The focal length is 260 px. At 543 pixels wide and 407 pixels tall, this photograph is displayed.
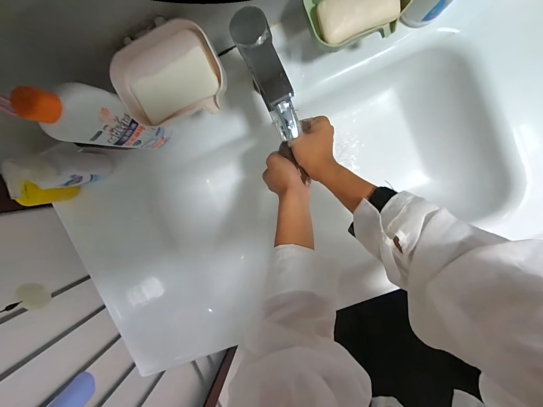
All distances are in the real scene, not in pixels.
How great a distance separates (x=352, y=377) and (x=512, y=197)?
0.41m

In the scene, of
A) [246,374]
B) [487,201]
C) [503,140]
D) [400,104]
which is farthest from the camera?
[400,104]

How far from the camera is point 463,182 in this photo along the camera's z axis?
50.4cm

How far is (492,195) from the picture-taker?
46.7 cm

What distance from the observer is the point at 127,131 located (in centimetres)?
35.6

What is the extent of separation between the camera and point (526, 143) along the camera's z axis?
622 millimetres

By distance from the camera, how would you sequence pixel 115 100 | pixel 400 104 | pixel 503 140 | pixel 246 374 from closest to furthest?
pixel 246 374 < pixel 115 100 < pixel 503 140 < pixel 400 104

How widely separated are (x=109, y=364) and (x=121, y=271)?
0.18m

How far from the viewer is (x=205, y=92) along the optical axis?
1.095 ft

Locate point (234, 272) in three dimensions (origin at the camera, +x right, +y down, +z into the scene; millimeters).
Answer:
(-87, 163, 612)

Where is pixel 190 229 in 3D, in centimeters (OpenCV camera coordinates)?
(-18.4, 6.0, 58.7)

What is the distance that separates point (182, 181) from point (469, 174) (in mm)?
579

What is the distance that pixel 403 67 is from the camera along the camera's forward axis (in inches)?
19.54

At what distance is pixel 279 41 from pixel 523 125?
61.5 cm

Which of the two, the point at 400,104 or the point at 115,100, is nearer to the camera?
the point at 115,100

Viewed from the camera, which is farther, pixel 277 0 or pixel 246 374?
pixel 277 0

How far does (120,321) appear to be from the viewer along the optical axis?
55.0 cm

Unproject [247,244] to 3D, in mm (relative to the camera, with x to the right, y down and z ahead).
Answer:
(-58, 99, 622)

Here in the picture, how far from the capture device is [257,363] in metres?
0.27

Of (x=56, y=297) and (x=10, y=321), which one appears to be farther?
(x=56, y=297)

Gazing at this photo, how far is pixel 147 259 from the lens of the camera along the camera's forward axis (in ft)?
1.82

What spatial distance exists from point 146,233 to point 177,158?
0.562 feet
